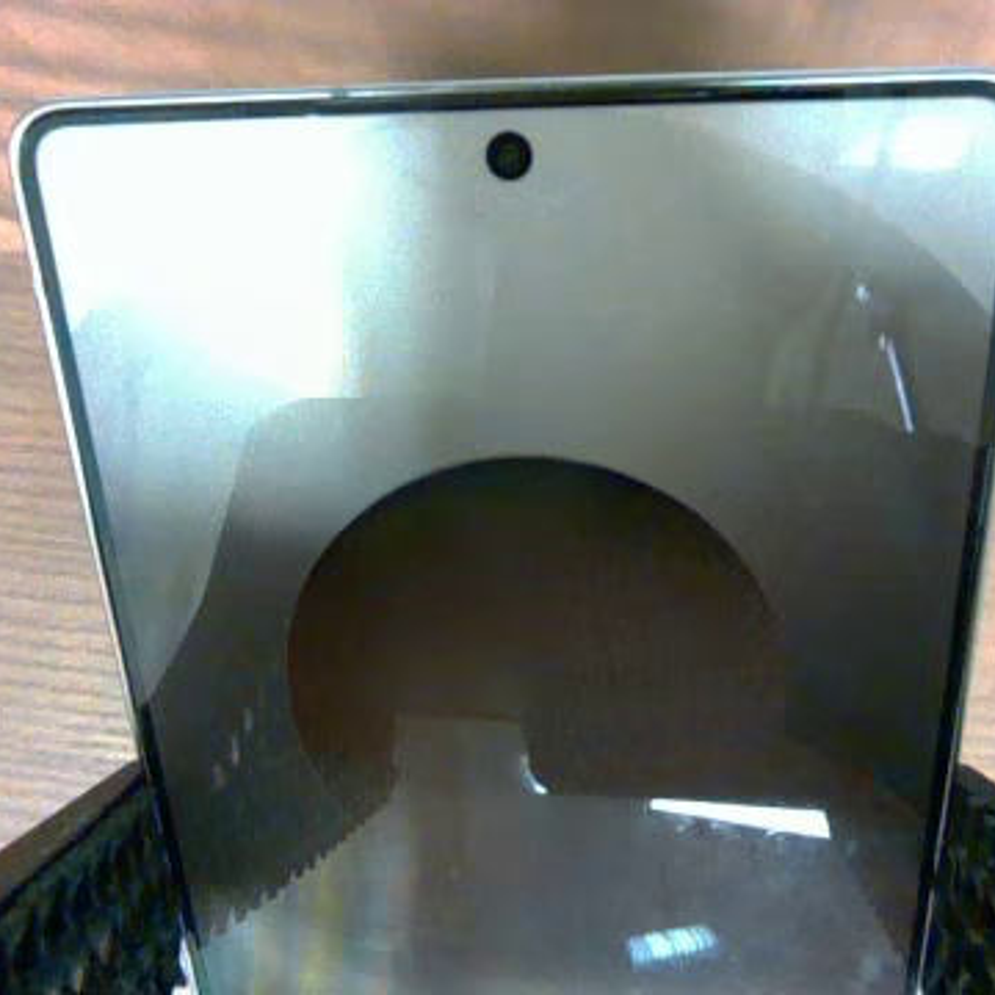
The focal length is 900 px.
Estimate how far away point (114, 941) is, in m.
0.064
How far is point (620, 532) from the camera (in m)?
0.073
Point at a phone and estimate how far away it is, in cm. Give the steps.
Location: (529, 349)
Edges: (96, 541), (986, 531)
Size in pixels = sqrt((986 - 96)^2 + (541 - 531)^2) = 890 px
Physical size: about 7.3 cm
Depth = focal length * physical size / size in pixels = 900 * 7.3 / 890 = 7.4 cm
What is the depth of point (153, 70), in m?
0.182
